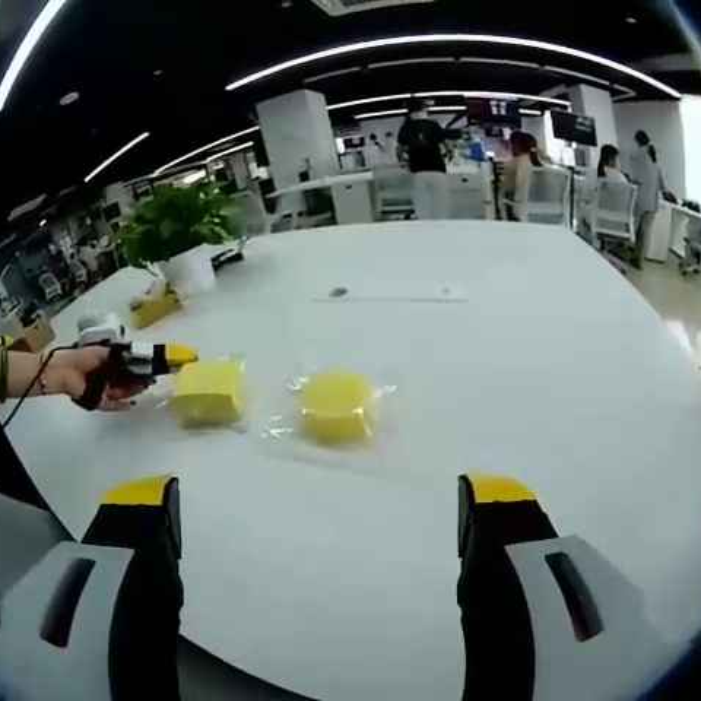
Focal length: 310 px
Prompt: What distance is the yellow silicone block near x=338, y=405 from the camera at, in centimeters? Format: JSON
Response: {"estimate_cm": 31.3}

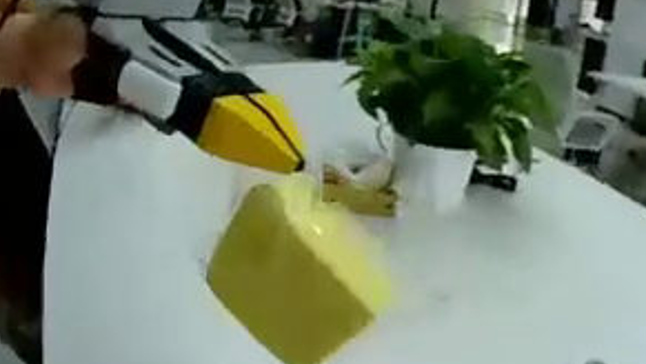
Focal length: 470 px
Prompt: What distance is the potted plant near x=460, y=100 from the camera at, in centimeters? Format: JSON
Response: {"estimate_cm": 71.2}

